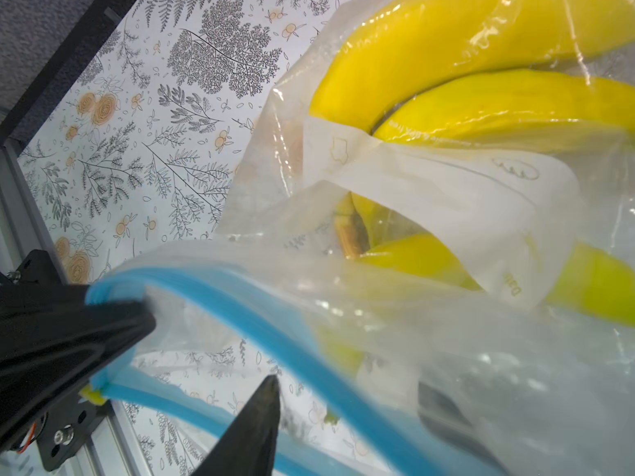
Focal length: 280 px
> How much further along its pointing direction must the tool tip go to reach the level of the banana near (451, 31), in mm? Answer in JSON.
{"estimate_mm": 98}
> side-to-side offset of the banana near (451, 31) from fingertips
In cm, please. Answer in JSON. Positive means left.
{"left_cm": -5.0}
